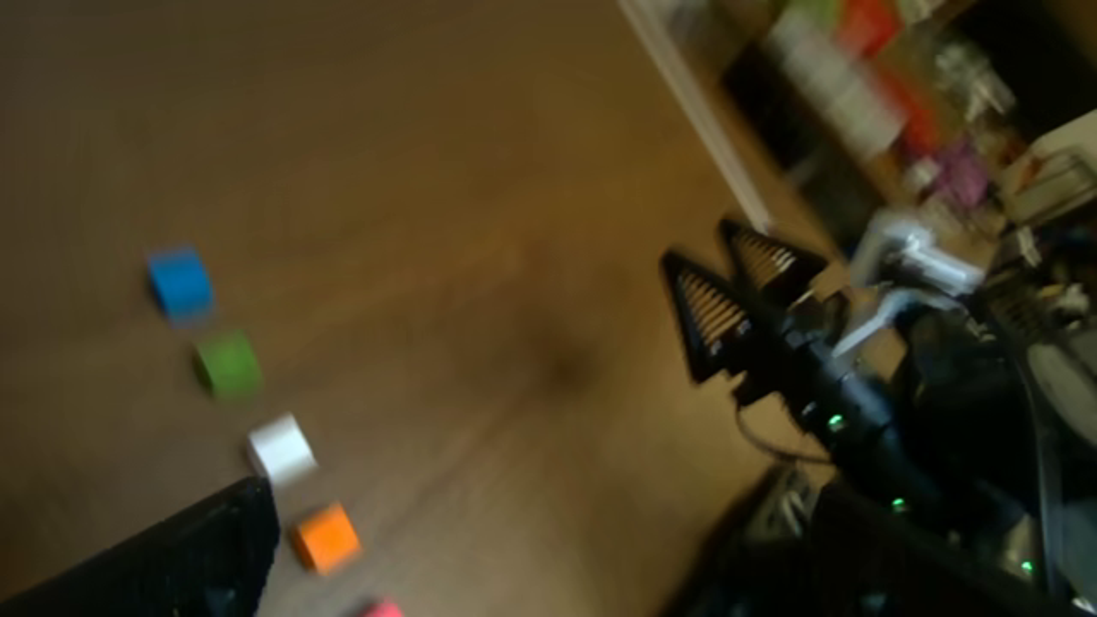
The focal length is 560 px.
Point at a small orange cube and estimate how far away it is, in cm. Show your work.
Location: (326, 539)
Edge pixels: (312, 518), (341, 563)
Size in pixels = √((341 - 312)² + (563 - 518)²) = 54 px
Real size ≈ 3.2 cm
Distance from the camera = focal length × real size / size in pixels = 560 × 3.2 / 54 = 33.2 cm
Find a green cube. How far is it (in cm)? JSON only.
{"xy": [230, 374], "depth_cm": 34.2}
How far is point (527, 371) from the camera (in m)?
0.460
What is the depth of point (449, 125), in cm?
54.7
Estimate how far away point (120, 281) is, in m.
0.338
